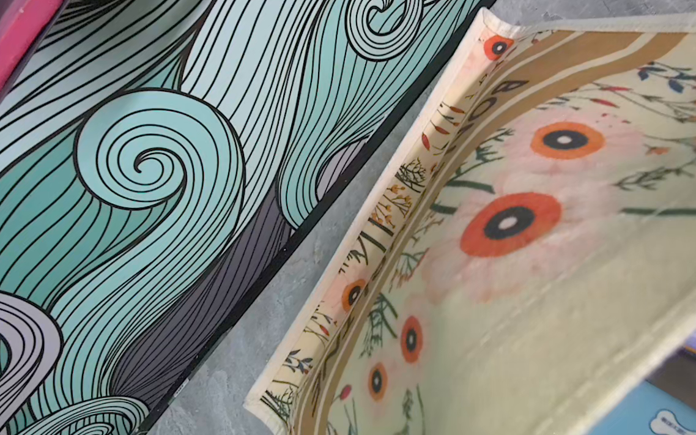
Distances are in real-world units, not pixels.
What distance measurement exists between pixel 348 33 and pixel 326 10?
3.7 centimetres

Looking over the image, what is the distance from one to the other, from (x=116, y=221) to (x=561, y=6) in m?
0.528

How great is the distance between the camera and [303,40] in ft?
1.512

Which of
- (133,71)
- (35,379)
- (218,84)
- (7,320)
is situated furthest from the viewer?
(35,379)

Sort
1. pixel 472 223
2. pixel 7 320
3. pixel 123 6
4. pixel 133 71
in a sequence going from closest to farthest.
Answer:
pixel 472 223
pixel 123 6
pixel 133 71
pixel 7 320

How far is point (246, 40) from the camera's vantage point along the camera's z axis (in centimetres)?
43.7

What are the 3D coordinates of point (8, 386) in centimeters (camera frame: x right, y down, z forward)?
(-37.5, 18.1, 54.5)

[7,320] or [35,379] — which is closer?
[7,320]

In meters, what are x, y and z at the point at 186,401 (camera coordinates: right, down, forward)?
(-0.211, 0.235, 0.608)

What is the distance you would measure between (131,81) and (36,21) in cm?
19.0

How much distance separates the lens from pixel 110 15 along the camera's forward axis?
38.2cm

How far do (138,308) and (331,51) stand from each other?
1.236ft

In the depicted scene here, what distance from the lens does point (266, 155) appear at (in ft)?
1.700

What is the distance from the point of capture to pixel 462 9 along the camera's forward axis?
0.520 metres

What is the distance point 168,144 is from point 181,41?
0.100 m

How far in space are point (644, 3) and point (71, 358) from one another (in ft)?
2.433

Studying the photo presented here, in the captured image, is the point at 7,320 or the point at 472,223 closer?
the point at 472,223

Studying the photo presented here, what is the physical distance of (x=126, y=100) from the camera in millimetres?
423

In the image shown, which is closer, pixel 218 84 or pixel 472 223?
pixel 472 223

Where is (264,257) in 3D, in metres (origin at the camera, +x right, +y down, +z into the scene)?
(-0.110, 0.053, 0.607)

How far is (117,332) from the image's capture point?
1.867 ft

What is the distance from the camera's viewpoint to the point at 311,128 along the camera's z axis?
0.524m

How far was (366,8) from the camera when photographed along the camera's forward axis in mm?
470
